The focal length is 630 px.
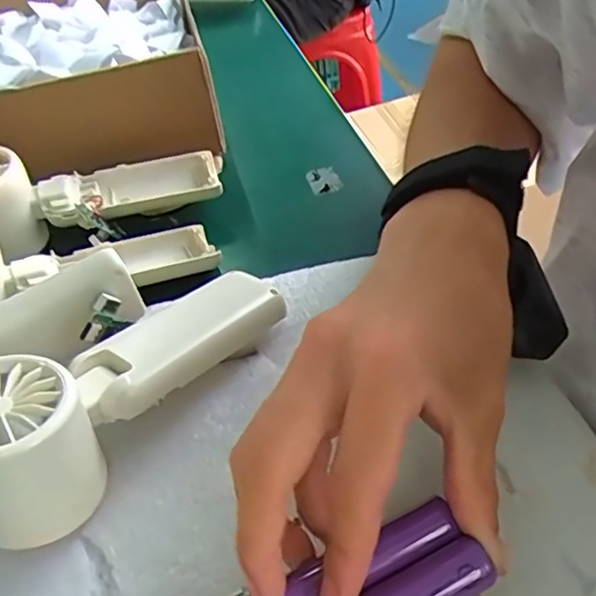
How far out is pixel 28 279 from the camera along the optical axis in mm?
331

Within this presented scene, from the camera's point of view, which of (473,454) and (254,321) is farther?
(254,321)

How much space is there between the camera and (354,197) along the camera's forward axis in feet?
1.38

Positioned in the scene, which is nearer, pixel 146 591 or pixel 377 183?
pixel 146 591

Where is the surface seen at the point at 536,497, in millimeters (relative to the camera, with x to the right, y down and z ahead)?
(94, 79, 238)

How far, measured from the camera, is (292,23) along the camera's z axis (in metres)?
1.43

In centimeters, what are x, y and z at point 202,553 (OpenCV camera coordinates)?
(-3.7, 9.9, 23.5)

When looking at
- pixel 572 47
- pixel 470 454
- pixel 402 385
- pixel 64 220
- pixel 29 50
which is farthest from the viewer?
pixel 29 50

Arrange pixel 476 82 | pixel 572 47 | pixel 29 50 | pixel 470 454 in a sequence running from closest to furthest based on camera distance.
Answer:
1. pixel 470 454
2. pixel 572 47
3. pixel 476 82
4. pixel 29 50

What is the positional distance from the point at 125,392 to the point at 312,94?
35.9cm

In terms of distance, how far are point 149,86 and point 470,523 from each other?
33.6 cm

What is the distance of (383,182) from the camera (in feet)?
1.39

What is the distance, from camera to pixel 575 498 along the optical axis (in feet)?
0.78

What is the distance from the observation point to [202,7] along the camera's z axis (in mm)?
638

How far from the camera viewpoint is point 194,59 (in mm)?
419

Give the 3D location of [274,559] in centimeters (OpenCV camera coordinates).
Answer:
(-0.7, 8.0, 18.5)

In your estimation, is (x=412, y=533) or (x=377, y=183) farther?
(x=377, y=183)

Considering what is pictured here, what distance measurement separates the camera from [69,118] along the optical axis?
0.42 m

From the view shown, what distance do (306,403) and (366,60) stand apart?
1.45 meters

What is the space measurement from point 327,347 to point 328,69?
6.116ft

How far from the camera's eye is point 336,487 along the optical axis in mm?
181

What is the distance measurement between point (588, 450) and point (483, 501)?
0.07 metres

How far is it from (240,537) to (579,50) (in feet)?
0.81
